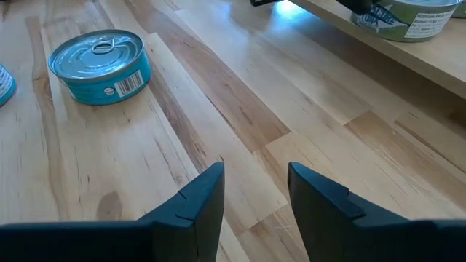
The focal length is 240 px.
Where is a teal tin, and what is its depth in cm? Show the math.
Position in the image: (98, 62)
Edges: (61, 80), (146, 53)
Size in the image = sqrt((146 - 61)^2 + (80 - 53)^2) = 89 px
True size ≈ 7.6 cm
Distance from the camera = focal length * true size / size in the image = 240 * 7.6 / 89 = 20.5 cm
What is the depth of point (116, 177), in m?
0.18
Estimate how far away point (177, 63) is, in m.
0.27
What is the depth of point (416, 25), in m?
0.21
